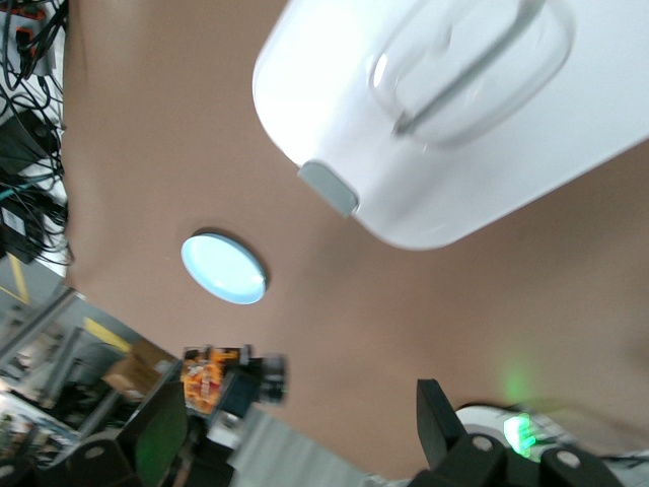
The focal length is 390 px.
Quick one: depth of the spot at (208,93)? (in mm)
About 547mm
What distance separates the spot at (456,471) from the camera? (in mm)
About 92mm
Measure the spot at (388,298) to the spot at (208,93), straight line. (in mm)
About 437mm
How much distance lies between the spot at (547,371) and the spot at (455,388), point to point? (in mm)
About 187mm
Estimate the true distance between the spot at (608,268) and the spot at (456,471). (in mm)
About 526mm
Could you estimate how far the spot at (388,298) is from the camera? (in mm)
About 692mm
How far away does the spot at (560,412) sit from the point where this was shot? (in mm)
About 725mm
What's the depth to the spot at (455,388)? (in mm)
About 795mm
